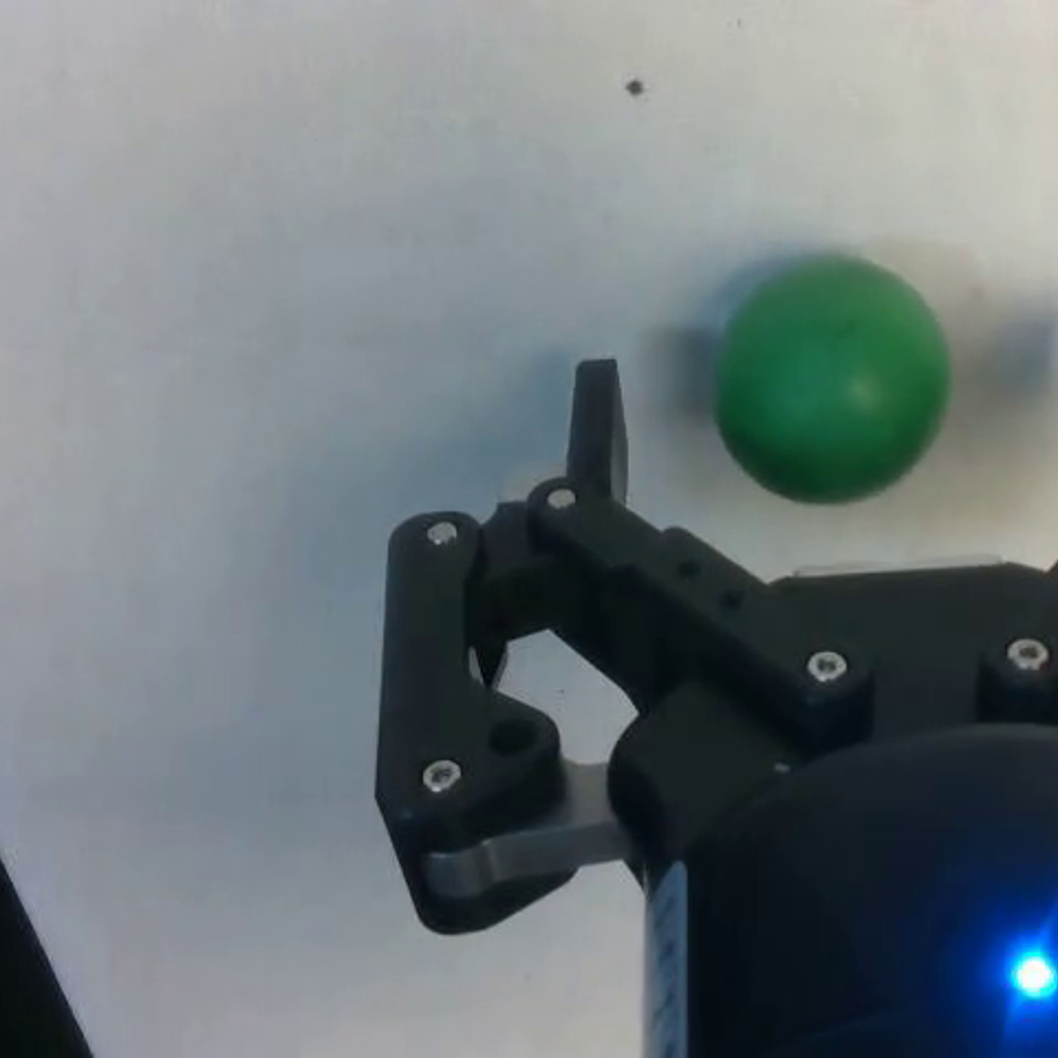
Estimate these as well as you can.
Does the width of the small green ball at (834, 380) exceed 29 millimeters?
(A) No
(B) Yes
(B)

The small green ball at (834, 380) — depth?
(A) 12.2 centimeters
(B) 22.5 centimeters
(B)

